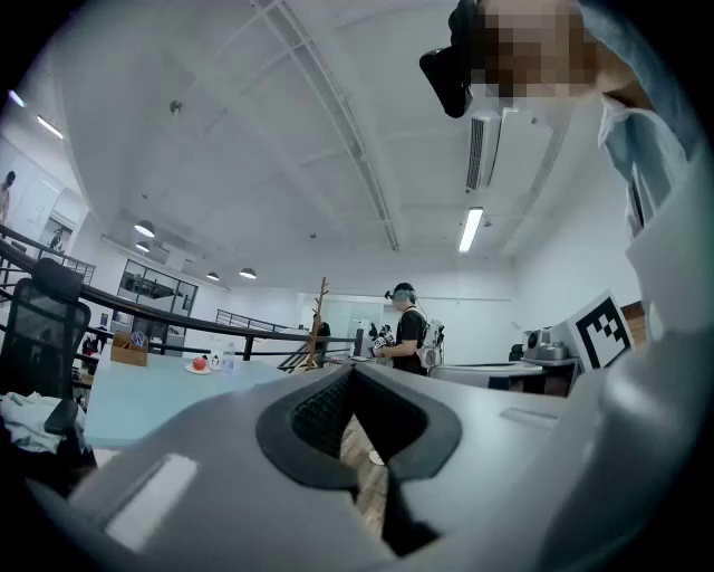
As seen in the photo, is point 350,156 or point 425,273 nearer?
point 350,156

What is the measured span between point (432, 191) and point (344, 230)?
7.411 ft

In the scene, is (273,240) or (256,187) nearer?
(256,187)

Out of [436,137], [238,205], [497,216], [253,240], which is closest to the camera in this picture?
[436,137]

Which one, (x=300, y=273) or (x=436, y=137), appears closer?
(x=436, y=137)

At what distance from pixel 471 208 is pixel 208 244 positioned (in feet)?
24.122

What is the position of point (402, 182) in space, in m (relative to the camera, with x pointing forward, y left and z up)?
(2.516, -0.811, 1.663)

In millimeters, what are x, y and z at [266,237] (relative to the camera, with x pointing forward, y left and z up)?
(4668, 2644, 1353)

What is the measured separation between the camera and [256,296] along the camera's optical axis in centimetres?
555.3

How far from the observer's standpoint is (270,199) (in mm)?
3304

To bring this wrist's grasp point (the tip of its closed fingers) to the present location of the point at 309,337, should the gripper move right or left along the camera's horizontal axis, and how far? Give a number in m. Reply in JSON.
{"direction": "left", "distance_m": 0.631}

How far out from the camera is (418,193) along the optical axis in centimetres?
266.7

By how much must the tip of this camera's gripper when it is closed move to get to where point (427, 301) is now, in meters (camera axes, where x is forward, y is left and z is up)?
(3.699, -1.764, -0.400)

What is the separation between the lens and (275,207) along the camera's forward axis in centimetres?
353.3

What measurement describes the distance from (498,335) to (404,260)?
9.571 feet

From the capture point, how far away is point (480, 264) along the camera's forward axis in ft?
11.844

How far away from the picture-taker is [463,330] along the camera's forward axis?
3354 mm

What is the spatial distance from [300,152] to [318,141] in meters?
0.376

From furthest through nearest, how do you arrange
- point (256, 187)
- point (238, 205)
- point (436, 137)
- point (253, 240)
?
point (253, 240)
point (238, 205)
point (256, 187)
point (436, 137)

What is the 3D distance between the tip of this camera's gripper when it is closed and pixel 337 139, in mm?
2796

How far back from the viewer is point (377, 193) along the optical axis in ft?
8.514

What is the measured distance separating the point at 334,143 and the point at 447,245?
348.0cm

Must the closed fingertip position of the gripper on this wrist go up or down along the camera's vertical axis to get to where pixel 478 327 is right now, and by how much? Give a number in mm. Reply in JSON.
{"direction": "down", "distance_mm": 990}

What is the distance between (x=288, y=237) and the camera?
4670mm

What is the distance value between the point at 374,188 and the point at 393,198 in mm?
404

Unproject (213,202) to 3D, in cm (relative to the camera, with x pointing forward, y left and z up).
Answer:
(321.6, 345.7, 196.3)

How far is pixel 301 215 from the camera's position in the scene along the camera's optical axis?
3.745 metres
